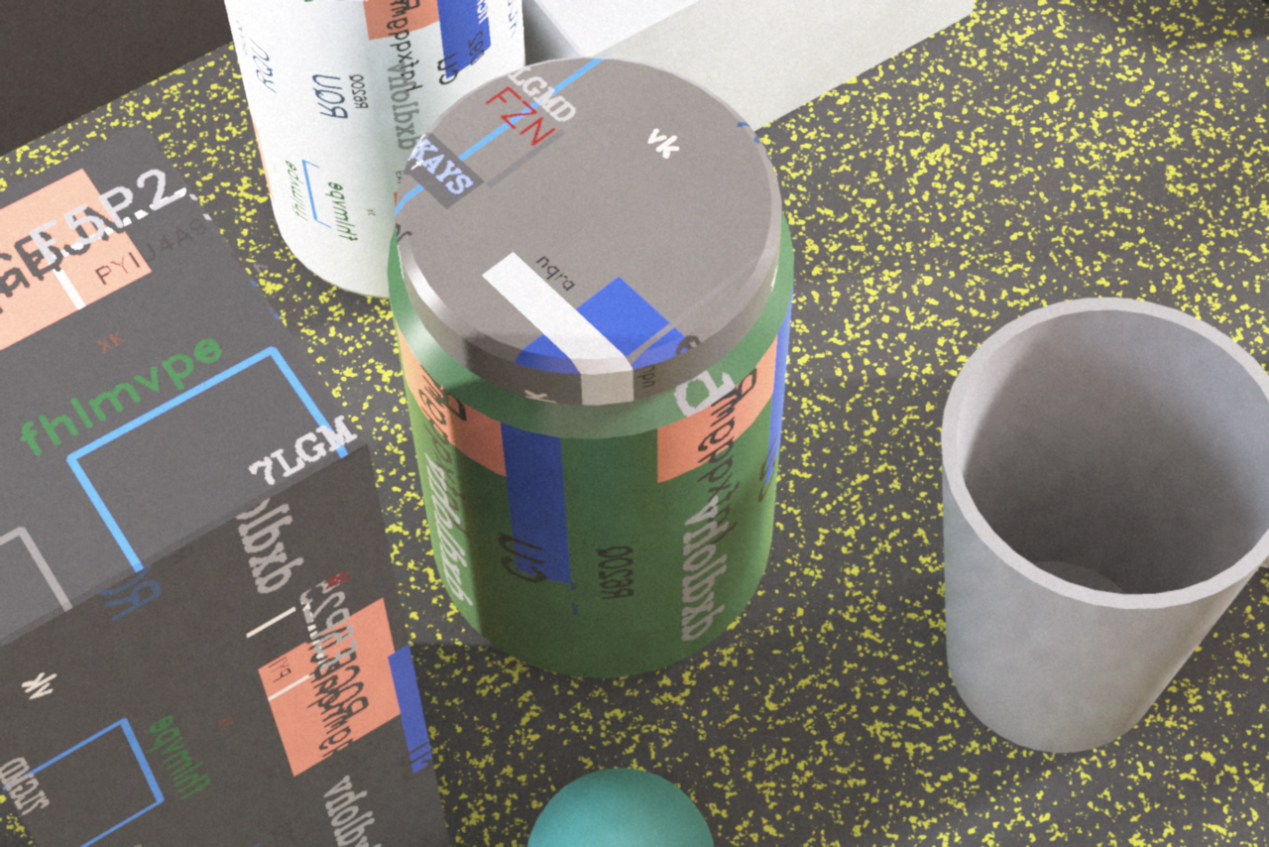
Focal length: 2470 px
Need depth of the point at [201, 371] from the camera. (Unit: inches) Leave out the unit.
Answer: 14.7
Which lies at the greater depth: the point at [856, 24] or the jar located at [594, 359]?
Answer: point at [856, 24]
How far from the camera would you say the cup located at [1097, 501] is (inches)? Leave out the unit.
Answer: 21.7
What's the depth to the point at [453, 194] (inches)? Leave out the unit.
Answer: 18.3
